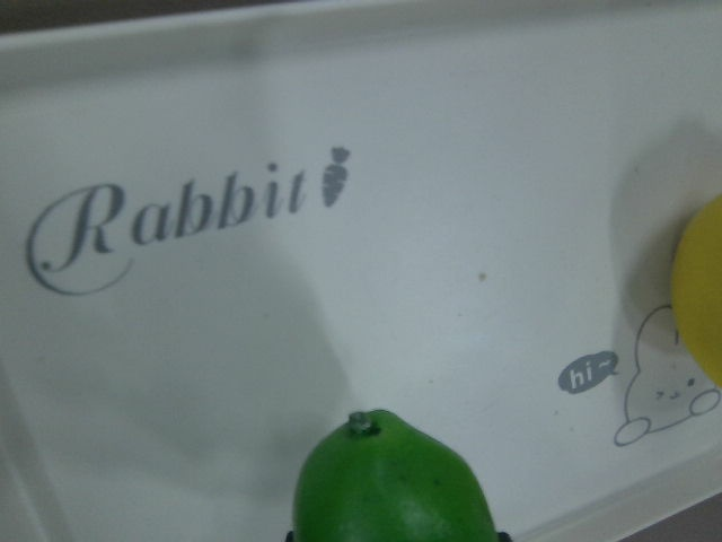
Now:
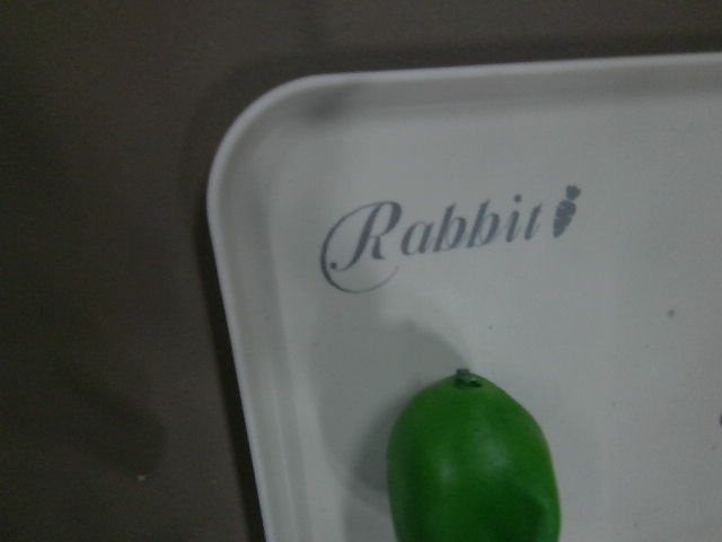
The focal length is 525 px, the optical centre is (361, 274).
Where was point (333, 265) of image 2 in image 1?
[45, 266]
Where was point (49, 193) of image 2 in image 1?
out of view
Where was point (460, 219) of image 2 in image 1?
[204, 197]
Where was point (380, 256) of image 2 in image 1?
[107, 249]
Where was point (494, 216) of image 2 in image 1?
[247, 189]
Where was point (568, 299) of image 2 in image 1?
[357, 275]
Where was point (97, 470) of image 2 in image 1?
out of view
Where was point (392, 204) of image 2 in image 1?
[110, 187]
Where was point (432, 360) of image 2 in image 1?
[203, 360]
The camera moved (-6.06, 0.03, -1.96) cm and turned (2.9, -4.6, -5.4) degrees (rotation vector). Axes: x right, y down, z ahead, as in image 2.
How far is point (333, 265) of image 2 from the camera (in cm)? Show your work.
Same point in image 1: (45, 266)
Lens distortion: small
Without the rotation = (45, 266) rotated by (-2.9, 4.6, 5.4) degrees = (101, 266)
Parallax in x = 101 − 333 = -232 px
Pixels from centre = 101 − 361 = -260 px
Depth = (focal length × move right − pixels from centre × move ahead) / parallax = (525 × (-6.06) − (-260) × (-1.96)) / (-232) = (-3181.5 − 509.6) / (-232) = -3691.1 / (-232) = 15.9 cm
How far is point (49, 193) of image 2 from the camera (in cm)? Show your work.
Same point in image 1: out of view, so can't triangulate
Estimated depth ≈ 13.6 cm
